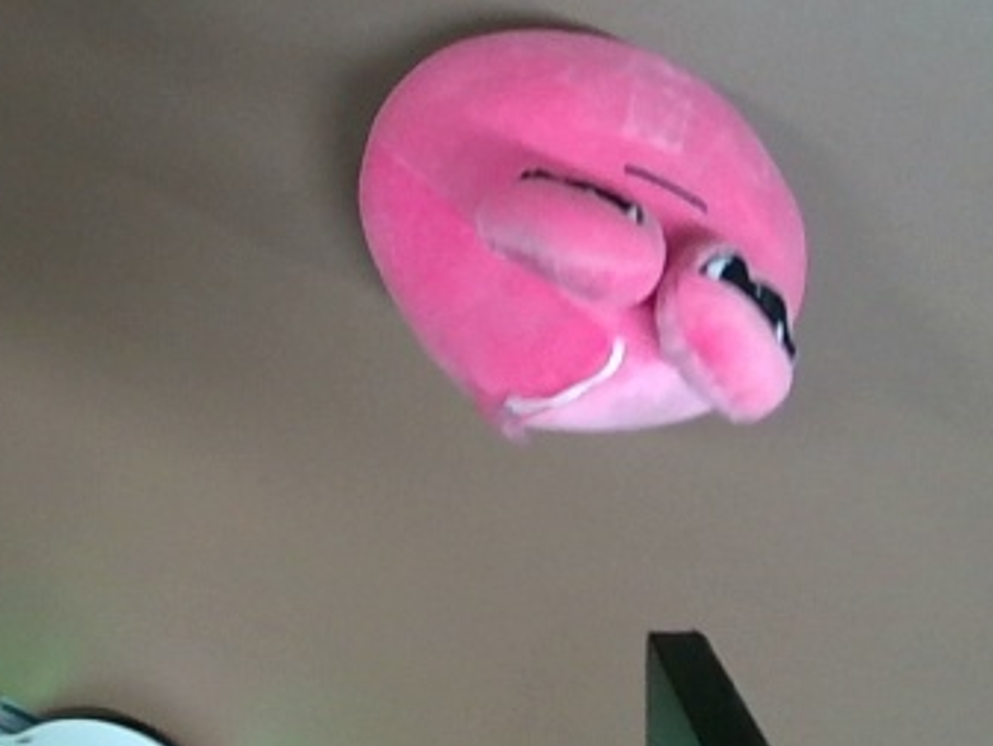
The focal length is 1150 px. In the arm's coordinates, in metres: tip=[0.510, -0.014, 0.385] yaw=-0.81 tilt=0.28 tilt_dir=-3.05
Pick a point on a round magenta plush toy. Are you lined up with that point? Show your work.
Round magenta plush toy: at (587, 237)
Where the gripper would land: (480, 167)
Gap right in the picture ≈ 0.038 m
Gap up in the picture ≈ -0.002 m
Picture right, in the arm's axes = (cos(yaw), sin(yaw)) = (cos(-0.81), sin(-0.81)) = (0.689, -0.724)
Picture up, in the arm's axes = (-sin(yaw), cos(yaw)) = (0.724, 0.689)
Move = gap right × picture right + gap up × picture up = 0.038 × (0.689, -0.724) + (-0.002) × (0.724, 0.689) = (0.025, -0.029) m
Target = tip + move = (0.510, -0.014) + (0.025, -0.029) = (0.535, -0.043) m
Distance to move = √(0.025² + (-0.029)²) = 0.038 m
Lined up (within 0.02 m)? 0.038 ≥ 0.02, so no
